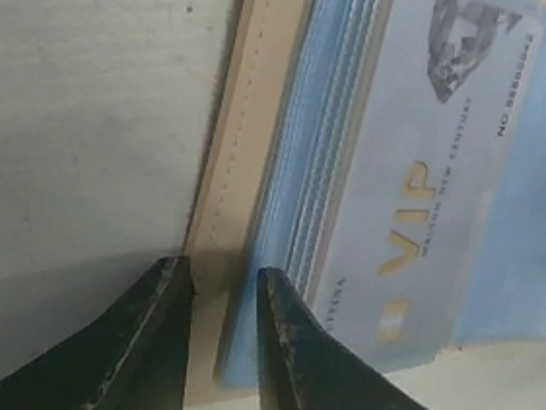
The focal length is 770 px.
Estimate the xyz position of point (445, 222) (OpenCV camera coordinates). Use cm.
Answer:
(4.1, 0.4, 18.2)

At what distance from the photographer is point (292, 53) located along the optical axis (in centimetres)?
14.9

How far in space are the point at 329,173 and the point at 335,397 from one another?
0.077m

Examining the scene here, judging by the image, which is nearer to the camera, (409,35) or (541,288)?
(409,35)

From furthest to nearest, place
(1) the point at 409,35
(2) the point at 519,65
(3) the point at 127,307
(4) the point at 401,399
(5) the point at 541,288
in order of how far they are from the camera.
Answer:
(5) the point at 541,288 → (2) the point at 519,65 → (1) the point at 409,35 → (3) the point at 127,307 → (4) the point at 401,399

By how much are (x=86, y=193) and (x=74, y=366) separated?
46mm

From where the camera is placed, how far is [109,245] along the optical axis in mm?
139

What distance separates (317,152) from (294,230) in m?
0.017

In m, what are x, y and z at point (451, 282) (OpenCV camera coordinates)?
(0.044, 0.019, 0.192)

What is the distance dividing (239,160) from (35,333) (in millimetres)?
51

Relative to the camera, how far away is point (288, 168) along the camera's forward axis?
0.506 feet

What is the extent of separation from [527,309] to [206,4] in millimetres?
139

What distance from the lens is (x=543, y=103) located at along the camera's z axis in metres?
0.195

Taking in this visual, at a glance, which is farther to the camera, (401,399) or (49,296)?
(49,296)

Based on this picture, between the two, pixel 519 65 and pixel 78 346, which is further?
pixel 519 65

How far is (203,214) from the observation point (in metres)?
0.151

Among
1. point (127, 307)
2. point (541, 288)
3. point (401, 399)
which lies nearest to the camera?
point (401, 399)

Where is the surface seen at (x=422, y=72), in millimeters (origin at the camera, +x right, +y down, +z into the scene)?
(31, -27, 160)

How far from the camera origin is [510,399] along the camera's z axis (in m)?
0.275

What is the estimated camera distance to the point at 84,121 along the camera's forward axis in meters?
0.127

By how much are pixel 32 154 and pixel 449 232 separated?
4.06 inches

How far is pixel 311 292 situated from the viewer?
16.4cm

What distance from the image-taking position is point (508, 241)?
205 millimetres
